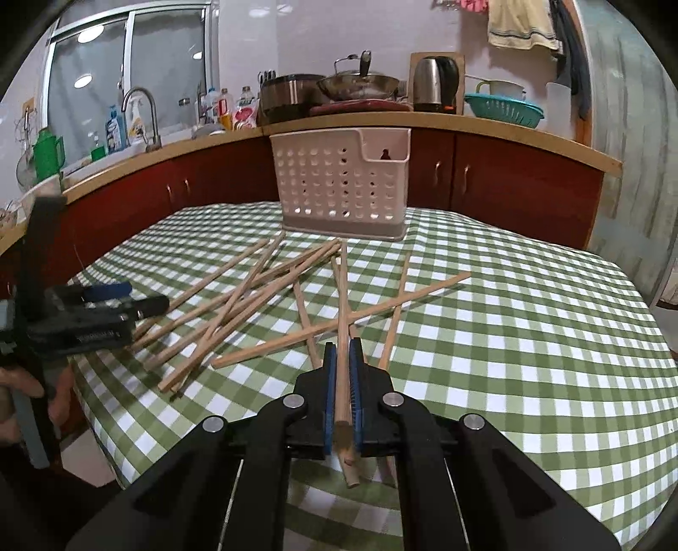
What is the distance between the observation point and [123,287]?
20.9cm

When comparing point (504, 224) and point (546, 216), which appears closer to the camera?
point (546, 216)

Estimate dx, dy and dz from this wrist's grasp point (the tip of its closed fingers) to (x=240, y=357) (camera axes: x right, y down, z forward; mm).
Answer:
(-75, 16, 49)

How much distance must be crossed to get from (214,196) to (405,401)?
37.31 inches

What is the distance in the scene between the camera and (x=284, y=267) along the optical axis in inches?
10.81

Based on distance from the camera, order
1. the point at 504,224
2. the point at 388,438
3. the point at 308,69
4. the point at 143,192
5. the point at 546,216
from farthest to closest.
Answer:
the point at 308,69 > the point at 143,192 > the point at 504,224 > the point at 546,216 > the point at 388,438

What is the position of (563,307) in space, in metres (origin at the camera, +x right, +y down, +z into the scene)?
(0.238, 0.023, 0.201)

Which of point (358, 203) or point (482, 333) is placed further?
point (358, 203)

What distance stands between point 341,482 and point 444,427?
0.081 m

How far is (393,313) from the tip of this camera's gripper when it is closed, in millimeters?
101

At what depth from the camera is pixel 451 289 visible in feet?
0.791

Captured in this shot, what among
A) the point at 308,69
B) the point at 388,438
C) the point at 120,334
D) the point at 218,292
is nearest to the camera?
the point at 388,438

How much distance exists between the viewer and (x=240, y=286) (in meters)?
0.239

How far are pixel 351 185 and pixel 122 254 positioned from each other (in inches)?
18.58

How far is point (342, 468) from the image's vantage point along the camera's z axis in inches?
4.28

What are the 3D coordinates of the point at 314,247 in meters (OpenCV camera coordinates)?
(-0.034, -0.049, 0.331)

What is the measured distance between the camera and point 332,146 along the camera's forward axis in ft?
0.933

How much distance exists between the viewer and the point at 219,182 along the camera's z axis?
810 mm

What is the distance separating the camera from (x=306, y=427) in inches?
2.61

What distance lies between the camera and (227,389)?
0.158 metres

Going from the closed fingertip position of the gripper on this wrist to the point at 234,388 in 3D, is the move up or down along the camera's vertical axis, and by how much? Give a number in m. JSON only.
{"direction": "down", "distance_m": 0.034}

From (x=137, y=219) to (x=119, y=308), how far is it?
709 mm

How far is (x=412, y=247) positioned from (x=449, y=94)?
2.090 feet

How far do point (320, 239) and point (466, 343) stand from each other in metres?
0.235

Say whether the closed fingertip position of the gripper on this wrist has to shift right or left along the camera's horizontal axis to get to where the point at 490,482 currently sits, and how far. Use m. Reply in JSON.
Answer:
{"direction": "right", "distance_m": 0.033}

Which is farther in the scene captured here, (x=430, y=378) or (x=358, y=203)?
(x=358, y=203)

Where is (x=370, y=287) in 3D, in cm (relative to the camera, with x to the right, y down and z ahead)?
(2.8, 0.1, 25.1)
